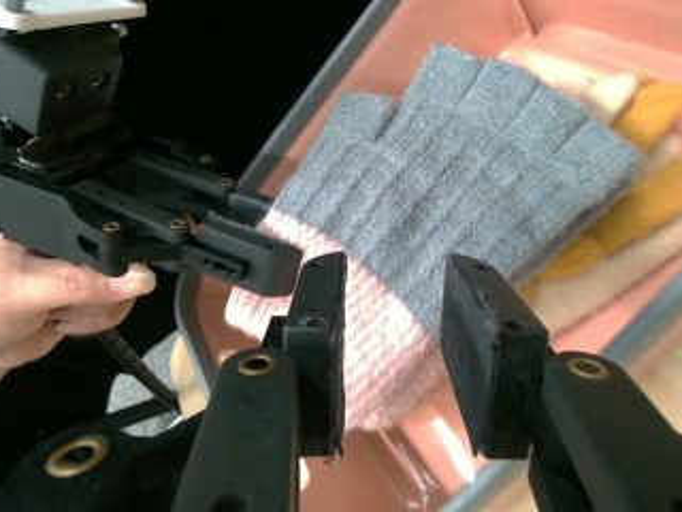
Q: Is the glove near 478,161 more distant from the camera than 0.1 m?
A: Yes
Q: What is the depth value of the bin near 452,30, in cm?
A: 25.4
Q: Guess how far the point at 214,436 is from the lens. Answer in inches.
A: 2.1
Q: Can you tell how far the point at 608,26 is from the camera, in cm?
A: 23.2
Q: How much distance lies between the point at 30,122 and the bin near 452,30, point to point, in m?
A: 0.209
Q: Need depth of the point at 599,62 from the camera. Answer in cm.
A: 23.5
